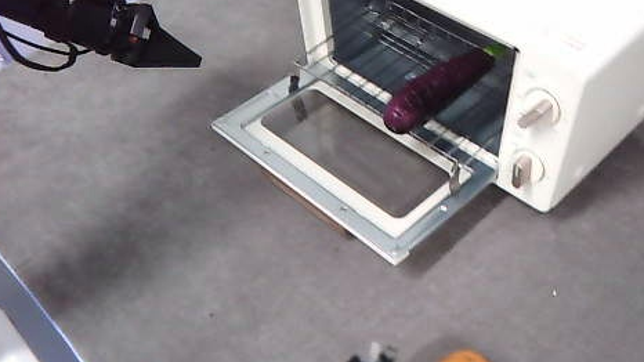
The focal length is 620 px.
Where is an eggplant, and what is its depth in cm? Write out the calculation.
Pixel: (430, 93)
Edges: (432, 68), (454, 100)
Span in the image = √((454 - 432)² + (100 - 68)²) = 39 px
Real span ≈ 3.9 cm
Depth = focal length · real span / span in the image = 620 · 3.9 / 39 = 62.0 cm
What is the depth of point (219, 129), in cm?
70.3
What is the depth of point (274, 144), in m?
0.688
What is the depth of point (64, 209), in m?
0.698
